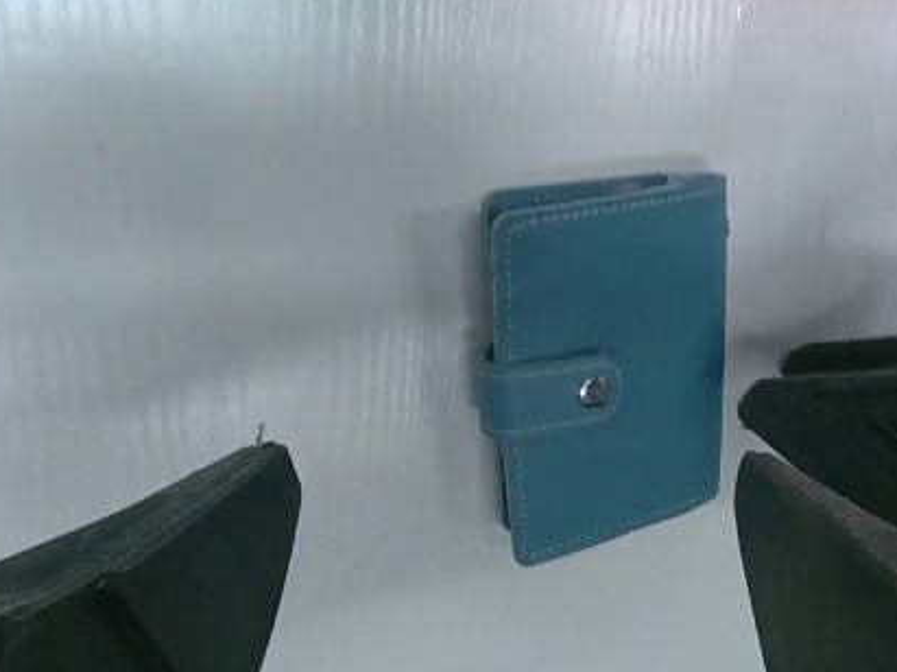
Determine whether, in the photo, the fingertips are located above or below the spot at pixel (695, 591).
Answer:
above
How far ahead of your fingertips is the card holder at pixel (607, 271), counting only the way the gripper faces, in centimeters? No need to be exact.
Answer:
8
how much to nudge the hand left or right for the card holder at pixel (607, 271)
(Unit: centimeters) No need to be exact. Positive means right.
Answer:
2
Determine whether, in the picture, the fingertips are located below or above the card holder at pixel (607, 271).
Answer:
below
